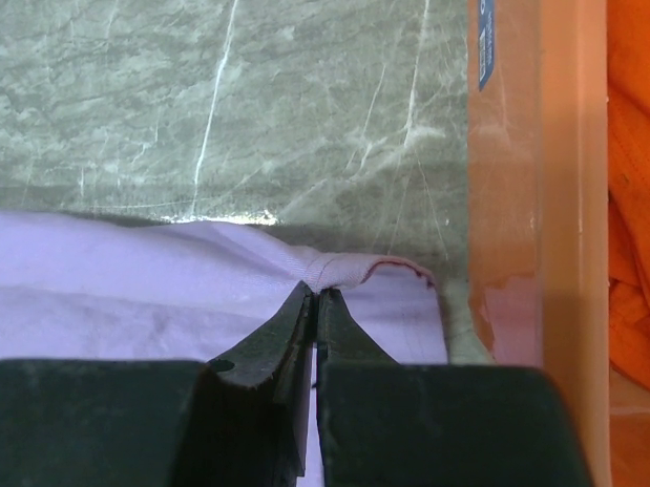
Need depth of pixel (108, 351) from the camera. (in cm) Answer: ~25.3 cm
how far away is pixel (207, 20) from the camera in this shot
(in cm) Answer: ~24.8 cm
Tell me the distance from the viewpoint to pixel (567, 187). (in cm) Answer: ~8.7 cm
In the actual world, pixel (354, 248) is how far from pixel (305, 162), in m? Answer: ~0.058 m
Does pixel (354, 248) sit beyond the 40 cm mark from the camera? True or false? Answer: false
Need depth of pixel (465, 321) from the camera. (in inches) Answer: ~9.3 in
